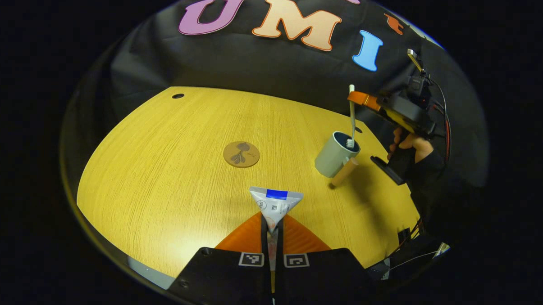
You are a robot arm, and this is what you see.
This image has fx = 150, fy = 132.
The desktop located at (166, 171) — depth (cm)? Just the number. 22.8
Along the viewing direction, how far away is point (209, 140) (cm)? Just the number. 31.9
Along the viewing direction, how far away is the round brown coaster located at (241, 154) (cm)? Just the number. 30.4
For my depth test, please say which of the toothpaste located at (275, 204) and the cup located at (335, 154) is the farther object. cup
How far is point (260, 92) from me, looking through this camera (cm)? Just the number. 61.5
